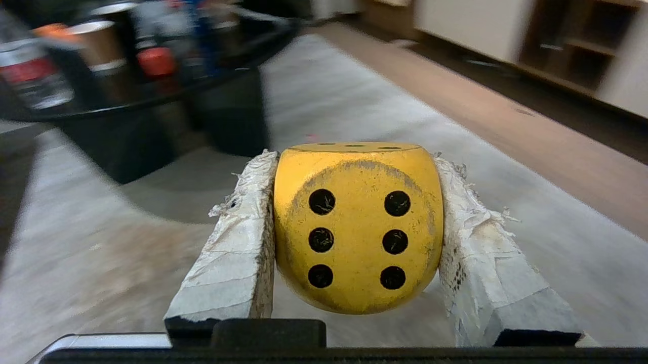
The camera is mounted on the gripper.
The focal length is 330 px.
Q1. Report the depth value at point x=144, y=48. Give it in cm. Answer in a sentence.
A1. The range from the camera to point x=144, y=48 is 91.1 centimeters.

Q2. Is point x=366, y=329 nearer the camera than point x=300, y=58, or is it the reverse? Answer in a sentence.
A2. Of point x=366, y=329 and point x=300, y=58, the camera is closer to point x=366, y=329.

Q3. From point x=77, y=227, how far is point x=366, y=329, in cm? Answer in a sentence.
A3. The real-world distance between point x=77, y=227 and point x=366, y=329 is approximately 95.2 centimeters.

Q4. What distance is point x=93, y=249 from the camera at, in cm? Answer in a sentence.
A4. The distance between the lens and point x=93, y=249 is 95.6 centimeters.

